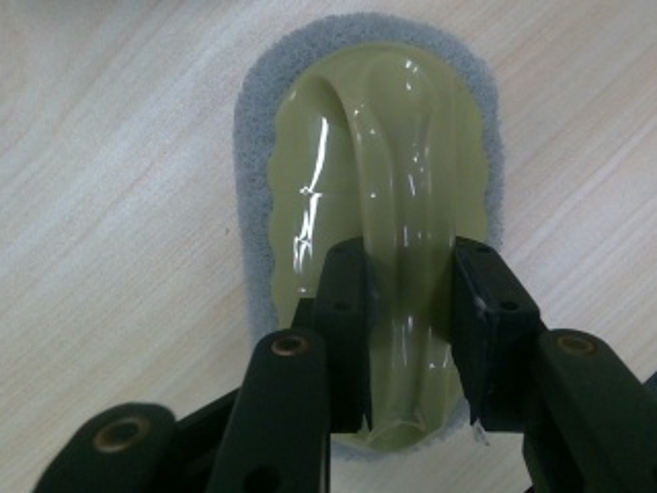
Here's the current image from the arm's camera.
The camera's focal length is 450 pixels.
The camera sees the spot at pixel (50, 298) at a depth of 0.150 meters.
The direct distance between the spot at pixel (430, 311) and the spot at pixel (491, 91) works out to 0.090 meters.
The camera is separated from the spot at pixel (491, 91) by 0.147 meters.
The depth of the spot at pixel (50, 436) is 0.159 meters.
The estimated depth of the spot at pixel (105, 114) from the camera is 0.141 meters.
